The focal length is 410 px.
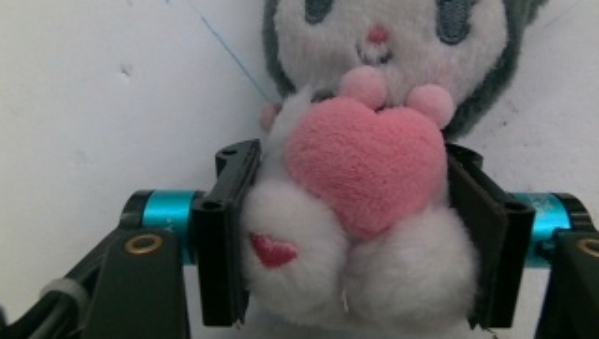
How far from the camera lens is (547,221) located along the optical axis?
7.5cm

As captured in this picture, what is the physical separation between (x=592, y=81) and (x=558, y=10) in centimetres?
2.8

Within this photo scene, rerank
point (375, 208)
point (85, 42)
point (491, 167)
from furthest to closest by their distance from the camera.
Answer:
1. point (85, 42)
2. point (491, 167)
3. point (375, 208)

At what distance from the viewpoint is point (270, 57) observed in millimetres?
93

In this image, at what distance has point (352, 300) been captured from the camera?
6.9 centimetres

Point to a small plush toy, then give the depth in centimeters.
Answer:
(377,49), 7.7 centimeters

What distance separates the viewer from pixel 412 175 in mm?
66

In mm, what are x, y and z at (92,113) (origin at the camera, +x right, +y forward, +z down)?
(-69, 135, -19)

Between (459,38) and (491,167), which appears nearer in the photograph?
(459,38)

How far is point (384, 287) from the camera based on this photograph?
6.5 centimetres

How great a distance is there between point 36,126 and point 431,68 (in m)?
0.127

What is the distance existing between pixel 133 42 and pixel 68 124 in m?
0.036

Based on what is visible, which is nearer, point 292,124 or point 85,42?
point 292,124

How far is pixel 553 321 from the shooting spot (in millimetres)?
69

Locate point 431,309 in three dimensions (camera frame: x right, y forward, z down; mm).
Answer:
(21, 65, 22)

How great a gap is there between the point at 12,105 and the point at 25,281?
5.9 cm

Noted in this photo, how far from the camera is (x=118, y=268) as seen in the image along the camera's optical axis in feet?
0.205

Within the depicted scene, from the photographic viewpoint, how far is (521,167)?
0.122 meters
